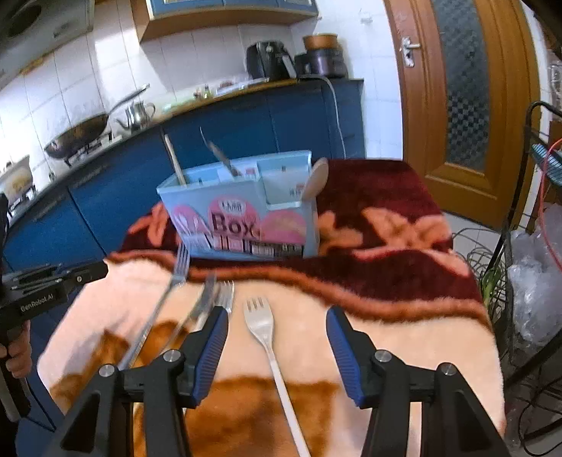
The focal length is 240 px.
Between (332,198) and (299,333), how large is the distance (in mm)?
237

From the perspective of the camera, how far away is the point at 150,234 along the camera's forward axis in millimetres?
400

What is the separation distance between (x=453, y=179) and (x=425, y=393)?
144.3 centimetres

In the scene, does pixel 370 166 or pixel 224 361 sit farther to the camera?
pixel 370 166

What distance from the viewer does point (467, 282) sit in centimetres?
18.5

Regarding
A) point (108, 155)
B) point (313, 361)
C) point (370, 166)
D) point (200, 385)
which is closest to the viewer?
point (200, 385)

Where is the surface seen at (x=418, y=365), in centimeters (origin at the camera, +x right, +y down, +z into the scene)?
(11.0, 10.5, 13.8)

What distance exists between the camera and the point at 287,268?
260 millimetres

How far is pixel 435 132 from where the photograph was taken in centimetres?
101.9

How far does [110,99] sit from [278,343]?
4.386 feet

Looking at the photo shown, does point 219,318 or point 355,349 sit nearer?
point 355,349

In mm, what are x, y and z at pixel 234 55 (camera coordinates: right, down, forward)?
(-279, -1113, 1175)

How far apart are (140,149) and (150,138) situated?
0.177 feet

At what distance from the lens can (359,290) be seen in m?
0.214

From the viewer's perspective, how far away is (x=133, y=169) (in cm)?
66.3

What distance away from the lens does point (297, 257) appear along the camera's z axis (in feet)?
0.895

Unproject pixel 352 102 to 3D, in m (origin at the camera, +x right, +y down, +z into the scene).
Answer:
(0.446, -0.801, 1.277)

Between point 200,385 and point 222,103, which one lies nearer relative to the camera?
point 200,385

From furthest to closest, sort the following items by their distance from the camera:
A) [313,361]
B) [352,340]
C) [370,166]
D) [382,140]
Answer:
[382,140] → [370,166] → [313,361] → [352,340]

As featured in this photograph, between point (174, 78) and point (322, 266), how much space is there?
1.336m

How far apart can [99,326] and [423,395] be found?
1.164 ft

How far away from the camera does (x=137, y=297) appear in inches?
10.35

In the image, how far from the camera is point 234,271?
10.71 inches
